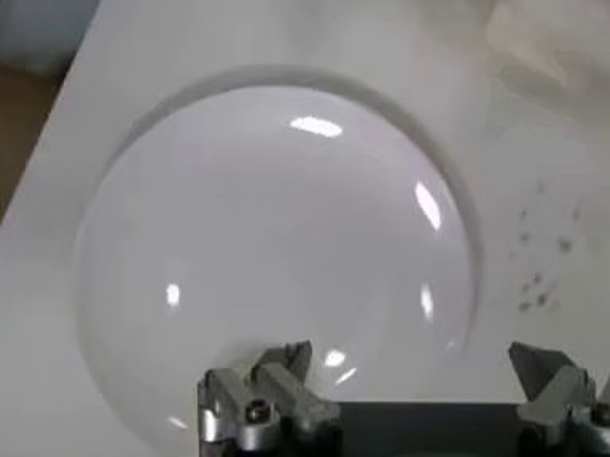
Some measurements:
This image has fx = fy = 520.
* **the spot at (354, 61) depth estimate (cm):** 45
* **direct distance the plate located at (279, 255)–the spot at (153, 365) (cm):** 13
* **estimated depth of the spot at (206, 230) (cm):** 44
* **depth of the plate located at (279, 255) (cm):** 45
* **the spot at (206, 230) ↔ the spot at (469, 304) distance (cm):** 23
